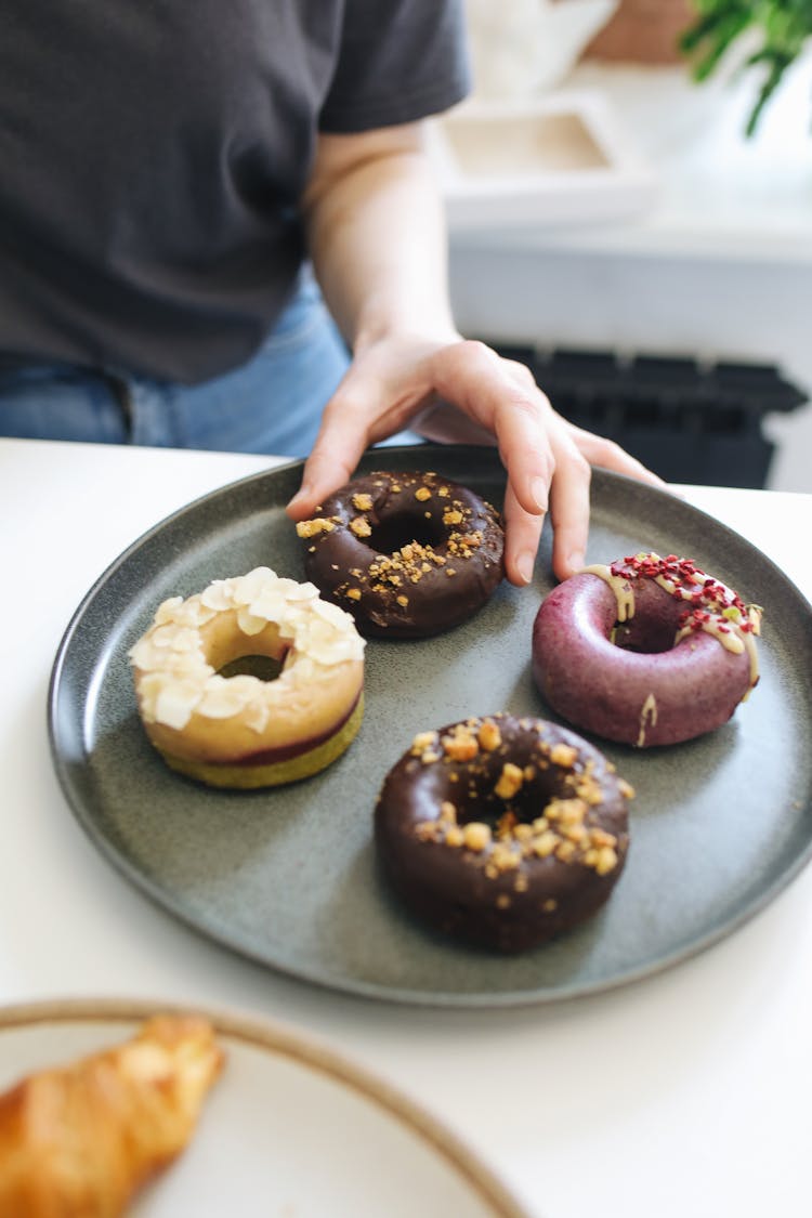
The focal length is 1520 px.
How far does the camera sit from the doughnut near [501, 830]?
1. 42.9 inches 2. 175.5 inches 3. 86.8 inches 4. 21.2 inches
4
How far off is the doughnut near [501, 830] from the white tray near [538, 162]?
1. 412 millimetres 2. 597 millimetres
2
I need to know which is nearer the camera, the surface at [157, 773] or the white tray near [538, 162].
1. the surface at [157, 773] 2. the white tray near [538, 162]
1
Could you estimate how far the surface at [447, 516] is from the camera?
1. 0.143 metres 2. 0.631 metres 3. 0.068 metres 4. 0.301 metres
2
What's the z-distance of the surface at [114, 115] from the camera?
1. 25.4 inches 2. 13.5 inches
1
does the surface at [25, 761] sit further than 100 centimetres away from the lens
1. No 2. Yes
1
